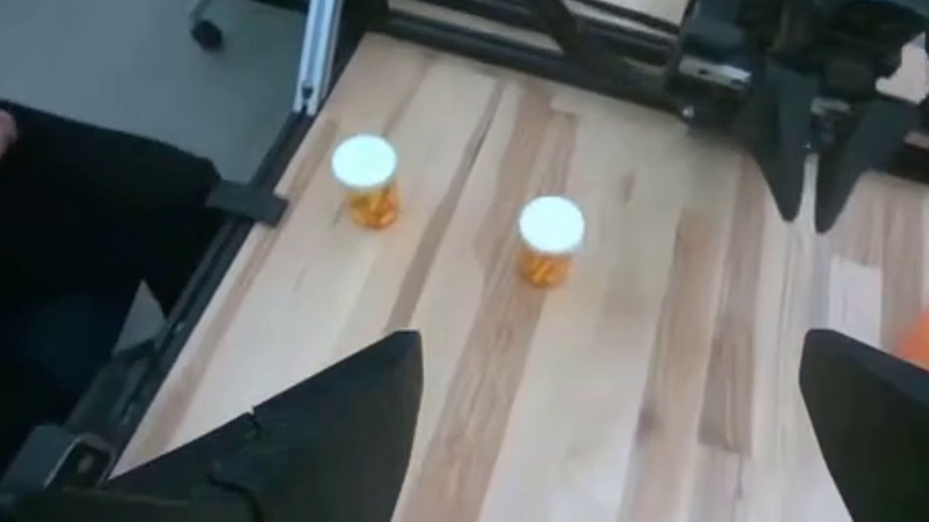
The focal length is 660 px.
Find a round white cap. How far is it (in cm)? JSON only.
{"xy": [365, 162], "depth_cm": 47.3}
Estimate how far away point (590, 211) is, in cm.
55.3
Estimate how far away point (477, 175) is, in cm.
55.9
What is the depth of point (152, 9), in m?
0.611
